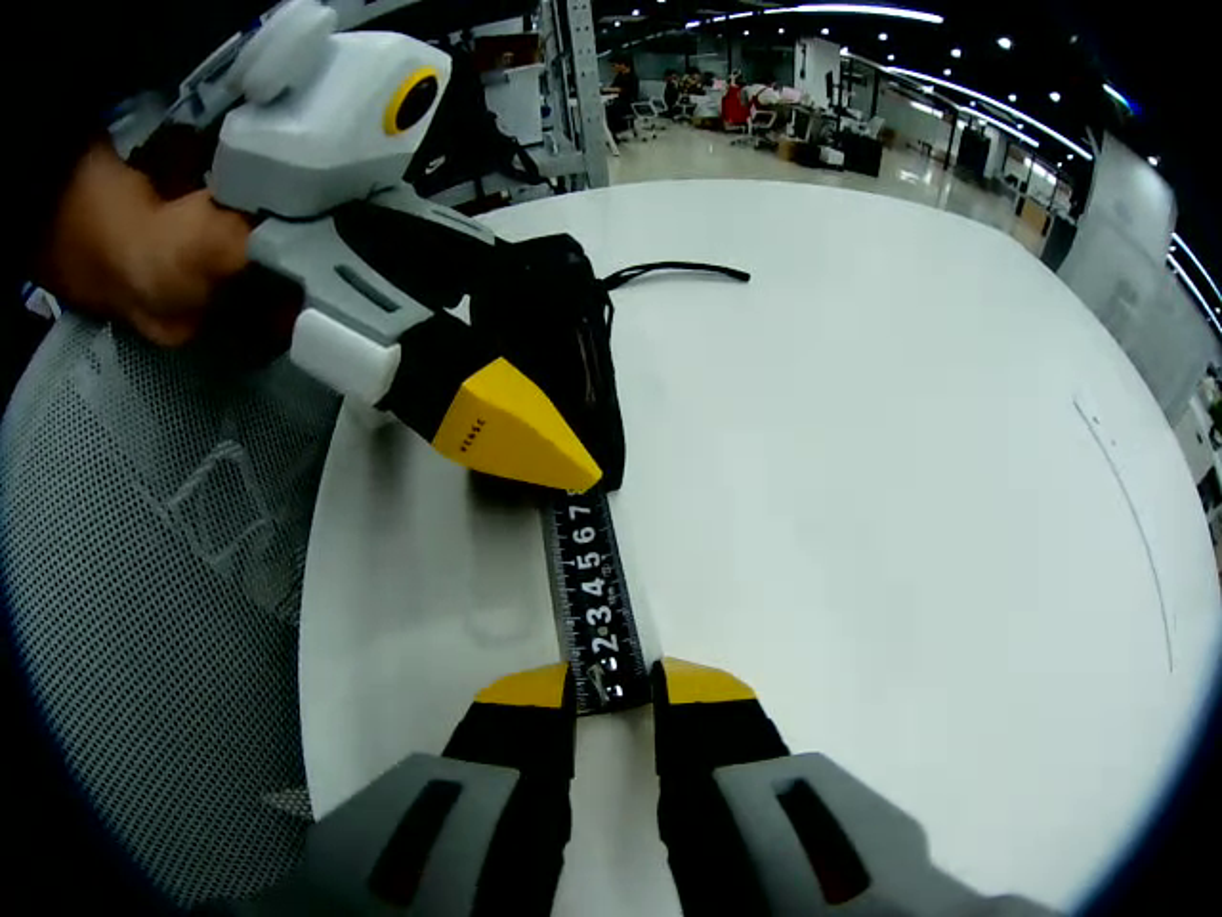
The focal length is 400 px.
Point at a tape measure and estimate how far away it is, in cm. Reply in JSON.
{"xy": [596, 625], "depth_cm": 12.2}
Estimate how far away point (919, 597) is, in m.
0.128
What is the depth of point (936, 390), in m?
0.190
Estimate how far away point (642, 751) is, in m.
0.110
